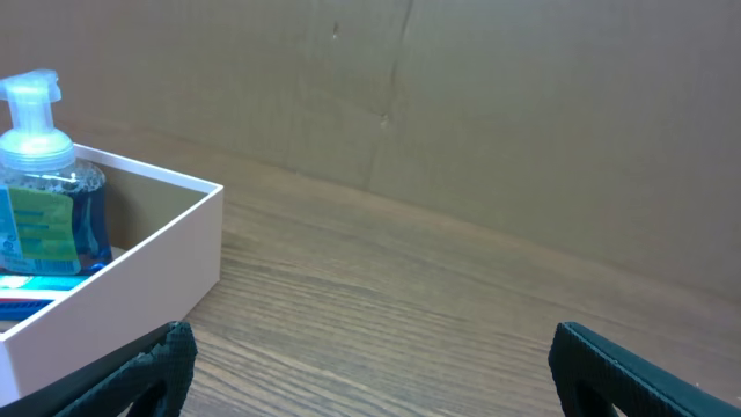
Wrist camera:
the bottle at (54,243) less than 30 inches from the end effector fingertips
Return a boolean.
True

